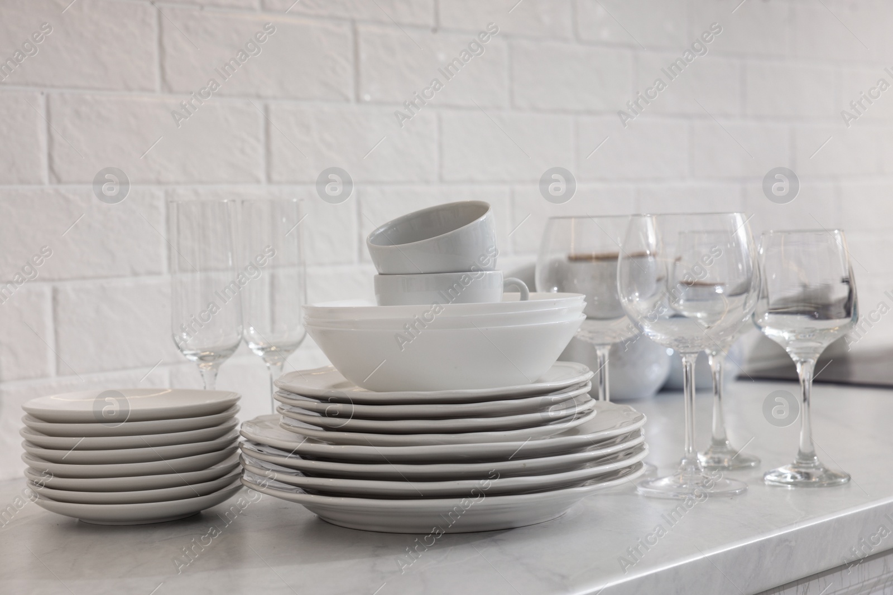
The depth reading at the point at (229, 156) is 124.8 centimeters.
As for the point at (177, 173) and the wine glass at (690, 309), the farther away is the point at (177, 173).
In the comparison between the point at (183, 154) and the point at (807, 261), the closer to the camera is the point at (807, 261).
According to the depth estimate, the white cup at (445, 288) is 88.7 centimeters from the camera.
